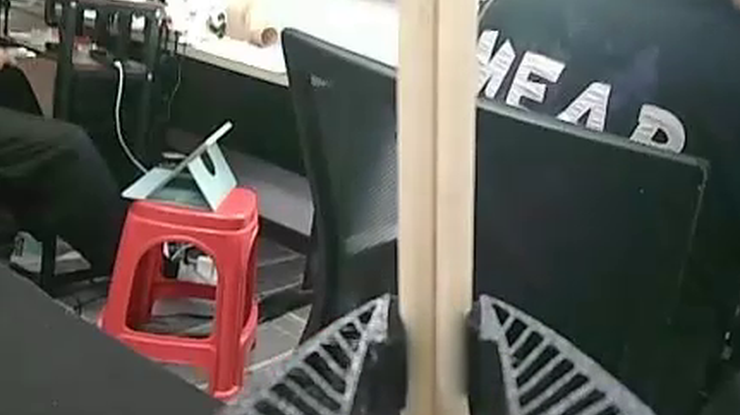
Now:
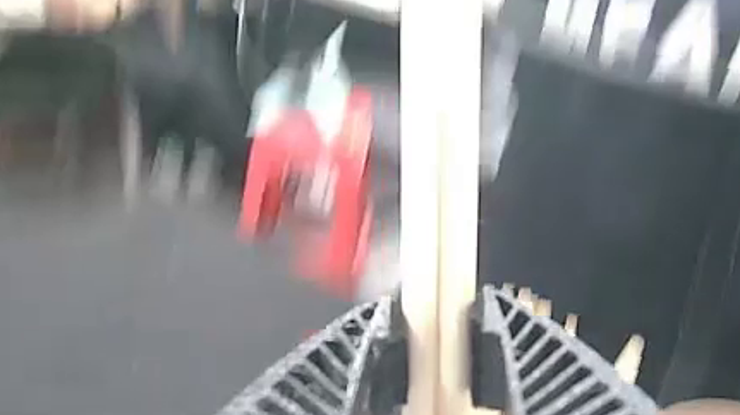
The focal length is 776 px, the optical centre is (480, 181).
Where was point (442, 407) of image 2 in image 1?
moved
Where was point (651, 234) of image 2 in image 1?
[574, 310]
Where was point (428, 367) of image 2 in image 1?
moved
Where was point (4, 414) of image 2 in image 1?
out of view
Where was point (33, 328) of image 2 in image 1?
out of view
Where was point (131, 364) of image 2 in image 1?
out of view
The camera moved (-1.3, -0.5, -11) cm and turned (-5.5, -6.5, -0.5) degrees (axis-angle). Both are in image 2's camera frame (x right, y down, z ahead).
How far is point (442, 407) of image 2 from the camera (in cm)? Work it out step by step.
Match in image 1: it moved, so can't triangulate
Estimated depth ≈ 13.3 cm
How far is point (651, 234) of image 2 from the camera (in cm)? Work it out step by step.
Match in image 1: (574, 310)
Lens distortion: small
With the camera's turn undone = (574, 310) rotated by (5.5, 6.5, 0.5) degrees = (663, 237)
Shift in x = 663 - 651 = 12 px
Pixels from centre = 663 - 480 = 183 px
Depth = (focal length × move right - pixels from centre × move ahead) / shift = (776 × (-1.3) - 183 × (-11)) / 12 = (-1008.8 - (-2013)) / 12 = 1004.2 / 12 = 83.7 cm
